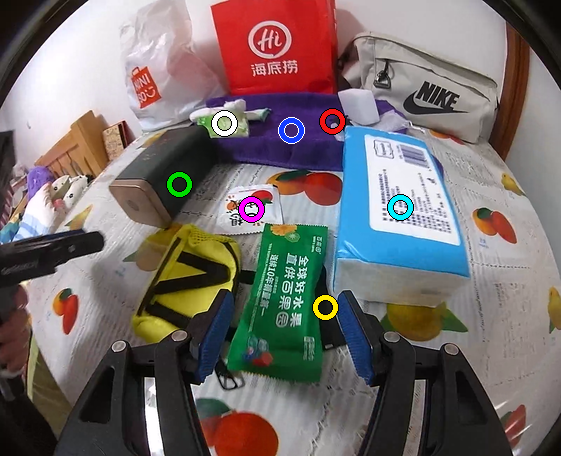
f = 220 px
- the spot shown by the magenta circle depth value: 20.8 cm.
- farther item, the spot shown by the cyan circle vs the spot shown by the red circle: The spot shown by the red circle.
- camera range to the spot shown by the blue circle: 30.8 cm.
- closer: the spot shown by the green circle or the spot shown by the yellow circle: The spot shown by the yellow circle.
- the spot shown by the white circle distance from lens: 27.3 cm.
